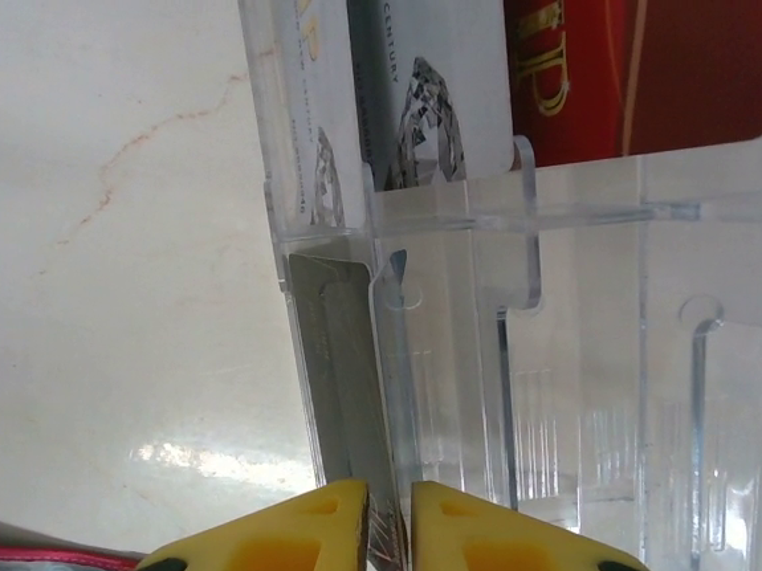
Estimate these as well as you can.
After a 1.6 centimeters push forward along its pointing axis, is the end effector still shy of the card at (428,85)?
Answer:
yes
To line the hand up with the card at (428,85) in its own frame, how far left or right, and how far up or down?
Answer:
0.6 centimeters to the right / 6.8 centimeters up
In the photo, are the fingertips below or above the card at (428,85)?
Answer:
below
